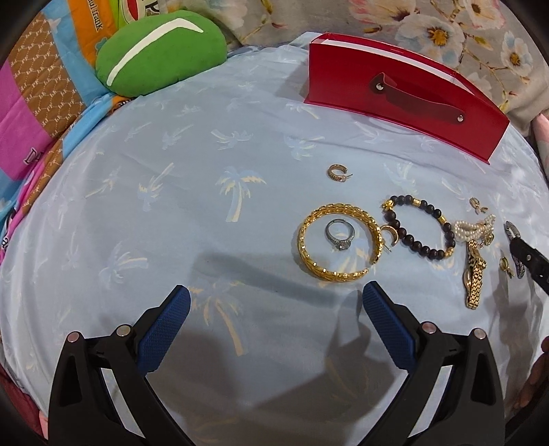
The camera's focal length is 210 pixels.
measured depth of point [376, 313]:
9.1 cm
can see the snap-fastened strap:
true
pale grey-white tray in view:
false
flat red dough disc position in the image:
no flat red dough disc in this image
